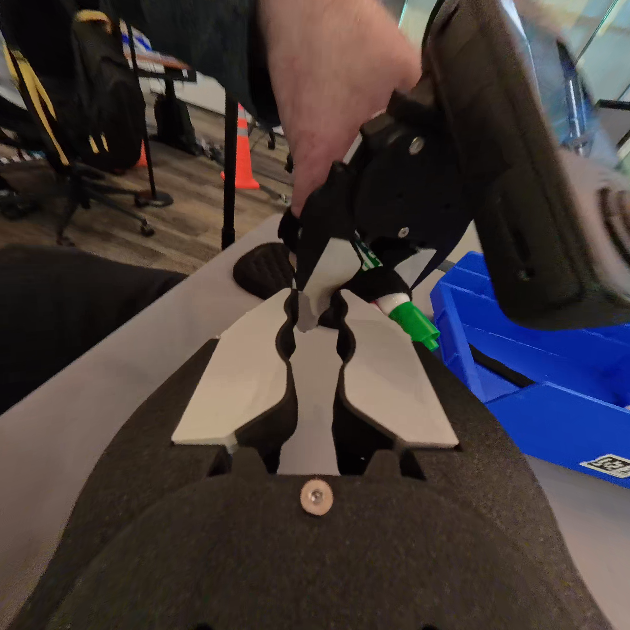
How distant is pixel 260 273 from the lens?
0.34 m

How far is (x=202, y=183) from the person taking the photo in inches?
94.50

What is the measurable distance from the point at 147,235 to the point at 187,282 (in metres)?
1.59

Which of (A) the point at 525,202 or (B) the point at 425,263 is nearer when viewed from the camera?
(A) the point at 525,202

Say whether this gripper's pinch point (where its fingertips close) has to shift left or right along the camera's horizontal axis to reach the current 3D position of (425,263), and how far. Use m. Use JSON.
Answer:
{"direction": "right", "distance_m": 0.070}

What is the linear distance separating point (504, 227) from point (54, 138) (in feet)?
5.40

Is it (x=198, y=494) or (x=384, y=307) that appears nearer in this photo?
(x=198, y=494)

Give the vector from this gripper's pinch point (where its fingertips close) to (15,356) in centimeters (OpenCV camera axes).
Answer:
(-29.6, 5.2, 11.8)

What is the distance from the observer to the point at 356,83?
11.6 centimetres

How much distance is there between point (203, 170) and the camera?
8.675 ft

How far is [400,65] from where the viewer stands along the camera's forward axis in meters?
0.12

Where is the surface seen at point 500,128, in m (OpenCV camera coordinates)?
(0.050, -0.050, 0.071)

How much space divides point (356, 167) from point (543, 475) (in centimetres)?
31.8

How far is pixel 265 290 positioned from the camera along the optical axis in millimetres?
325

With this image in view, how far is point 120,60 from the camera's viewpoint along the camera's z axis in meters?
1.02

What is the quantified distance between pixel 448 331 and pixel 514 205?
257 millimetres

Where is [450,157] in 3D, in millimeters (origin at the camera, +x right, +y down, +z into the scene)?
(56, -66, 110)

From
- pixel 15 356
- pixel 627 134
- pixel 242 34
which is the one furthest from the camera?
pixel 627 134

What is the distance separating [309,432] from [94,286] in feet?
1.14

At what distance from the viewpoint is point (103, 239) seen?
58.45 inches

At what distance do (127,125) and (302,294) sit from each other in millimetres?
1464

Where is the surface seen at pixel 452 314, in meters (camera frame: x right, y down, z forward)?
(0.163, 0.000, 0.315)

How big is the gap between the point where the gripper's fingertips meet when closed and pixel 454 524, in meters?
0.11

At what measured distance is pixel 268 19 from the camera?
4.55 inches

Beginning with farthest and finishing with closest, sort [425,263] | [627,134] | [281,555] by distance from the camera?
[627,134] > [425,263] > [281,555]

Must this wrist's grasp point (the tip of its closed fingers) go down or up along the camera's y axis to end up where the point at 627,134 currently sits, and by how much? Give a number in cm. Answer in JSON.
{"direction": "up", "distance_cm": 71.0}
